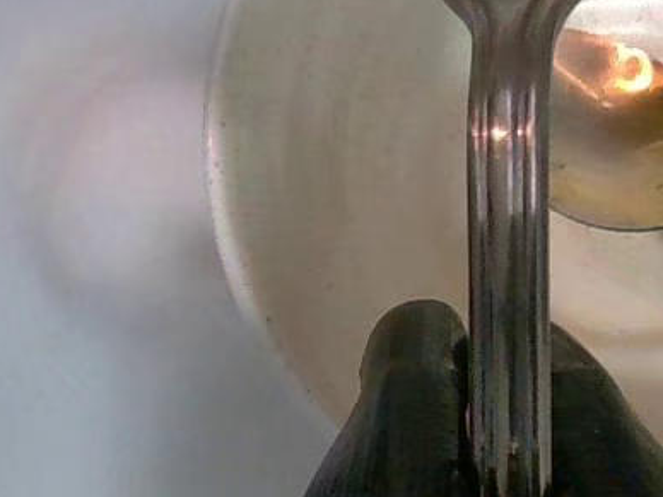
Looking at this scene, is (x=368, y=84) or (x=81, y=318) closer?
(x=368, y=84)

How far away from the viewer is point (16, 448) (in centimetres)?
17.2

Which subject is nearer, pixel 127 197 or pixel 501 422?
pixel 501 422

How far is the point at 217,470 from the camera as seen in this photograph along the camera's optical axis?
15.7 cm

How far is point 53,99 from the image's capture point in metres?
0.195

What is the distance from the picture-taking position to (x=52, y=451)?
0.555 ft

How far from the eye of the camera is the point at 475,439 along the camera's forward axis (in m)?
0.065

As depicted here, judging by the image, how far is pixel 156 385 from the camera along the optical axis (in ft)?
0.544

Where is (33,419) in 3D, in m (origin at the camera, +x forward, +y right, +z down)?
(0.173, -0.070, 0.041)

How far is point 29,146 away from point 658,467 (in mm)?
177

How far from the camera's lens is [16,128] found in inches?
7.70

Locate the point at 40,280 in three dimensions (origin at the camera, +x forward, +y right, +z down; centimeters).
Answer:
(18.1, -7.2, 0.9)

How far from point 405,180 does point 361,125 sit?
0.047 ft

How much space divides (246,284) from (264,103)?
33 mm

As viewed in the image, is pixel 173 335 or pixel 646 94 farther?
pixel 173 335

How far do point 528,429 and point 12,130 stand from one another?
174 millimetres

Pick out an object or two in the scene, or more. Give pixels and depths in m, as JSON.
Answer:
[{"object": "fork handle", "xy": [508, 275], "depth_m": 0.065}, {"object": "gold spoon", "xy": [646, 157], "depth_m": 0.135}]

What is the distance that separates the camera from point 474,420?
0.212 ft
